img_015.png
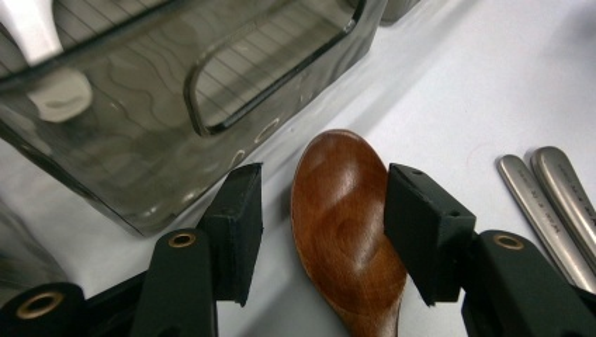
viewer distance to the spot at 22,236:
106 mm
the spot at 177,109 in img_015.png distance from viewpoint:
77 mm
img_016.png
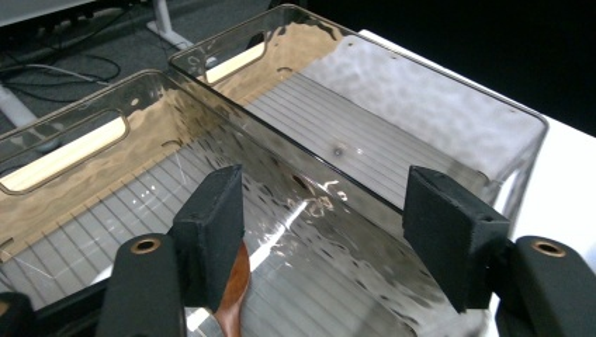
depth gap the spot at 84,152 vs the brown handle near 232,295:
29 mm
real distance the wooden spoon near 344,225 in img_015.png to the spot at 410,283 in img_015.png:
35 mm
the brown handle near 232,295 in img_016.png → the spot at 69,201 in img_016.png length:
145 mm
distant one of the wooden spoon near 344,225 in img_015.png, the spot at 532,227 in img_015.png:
the spot at 532,227 in img_015.png
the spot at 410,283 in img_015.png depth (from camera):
107 mm
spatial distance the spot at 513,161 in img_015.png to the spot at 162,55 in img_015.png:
147 mm
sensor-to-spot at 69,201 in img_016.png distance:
225 mm
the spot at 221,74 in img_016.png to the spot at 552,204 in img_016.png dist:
325 mm
